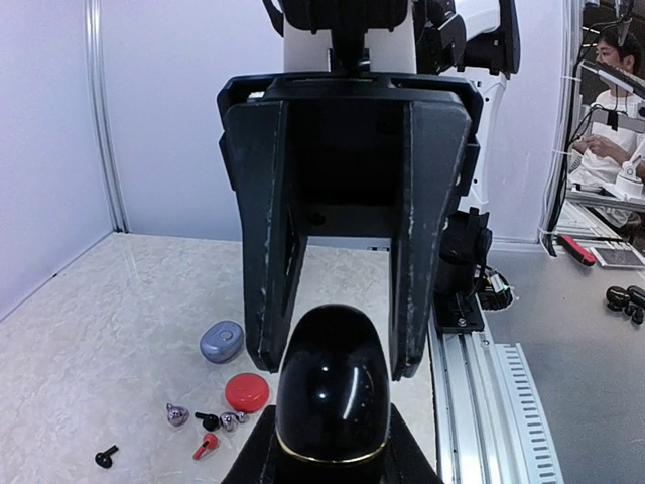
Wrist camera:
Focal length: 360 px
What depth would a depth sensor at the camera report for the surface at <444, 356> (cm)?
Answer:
41.9 cm
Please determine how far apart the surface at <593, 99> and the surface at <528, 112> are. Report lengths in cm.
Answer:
14.8 cm
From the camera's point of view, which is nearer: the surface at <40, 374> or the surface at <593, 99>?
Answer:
the surface at <40, 374>
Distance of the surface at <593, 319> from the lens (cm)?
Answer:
44.6 cm
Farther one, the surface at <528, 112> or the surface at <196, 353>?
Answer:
the surface at <528, 112>
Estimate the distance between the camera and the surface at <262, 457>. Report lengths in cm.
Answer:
6.3 cm
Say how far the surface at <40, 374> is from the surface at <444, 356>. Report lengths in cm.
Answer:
54.8 cm
